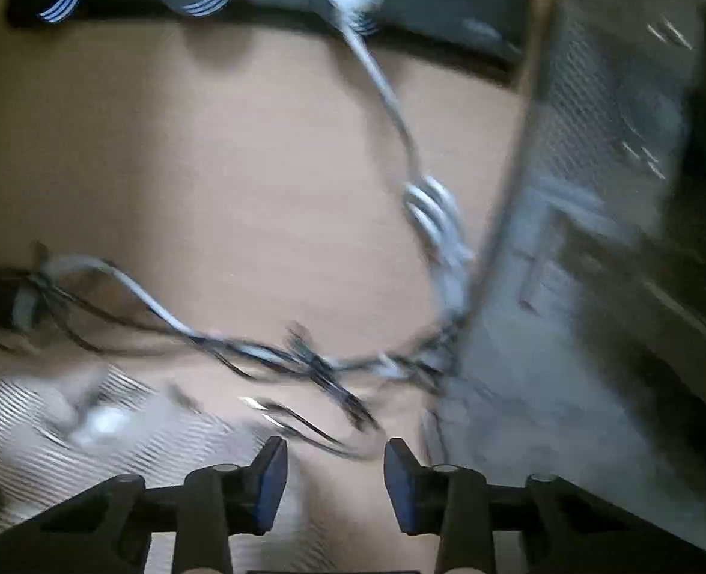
Operator: depth from camera for the point at x=244, y=250
Report lengths in centimeters. No need to be exact.
Robot: 36 cm
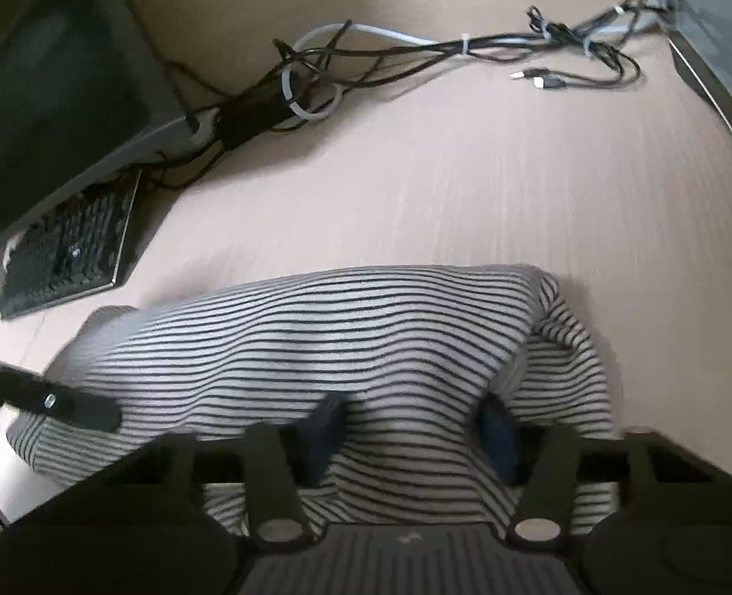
Operator: depth from camera for the point at x=256, y=194
Report lengths in centimeters. No need to be exact.
Robot: 37 cm
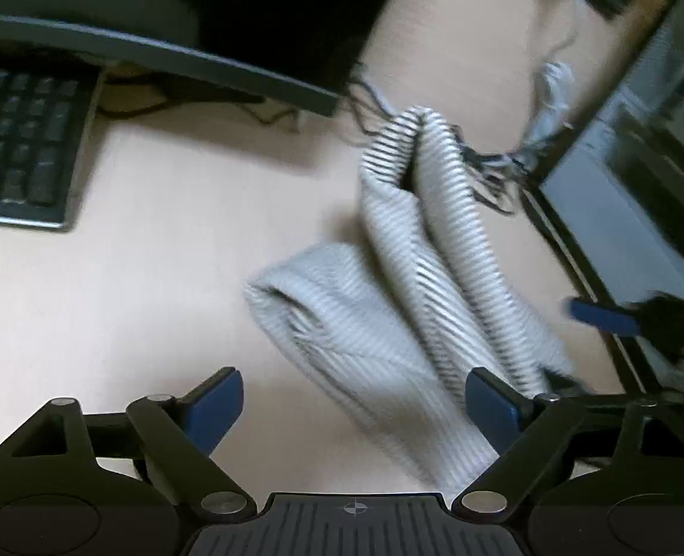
Operator: depth from camera for the point at x=445, y=458
Report lengths in centimeters. No need to be exact.
Robot: 23 cm
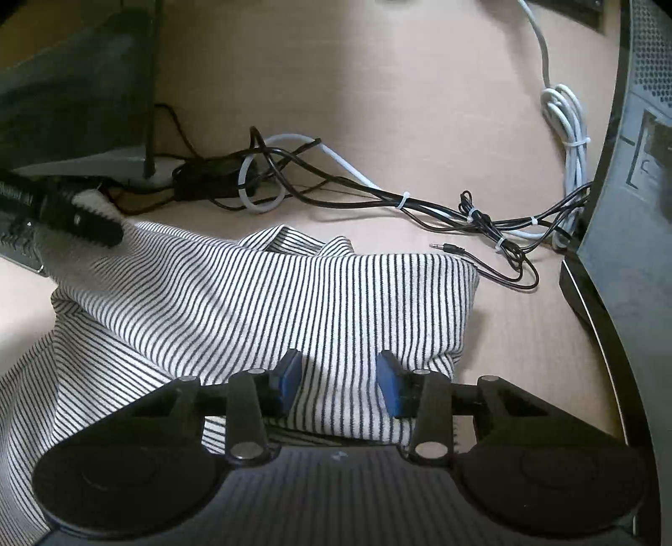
Operator: depth from camera for the point at x=234, y=529
Report lengths in centimeters. No need to be exact.
Robot: 4 cm
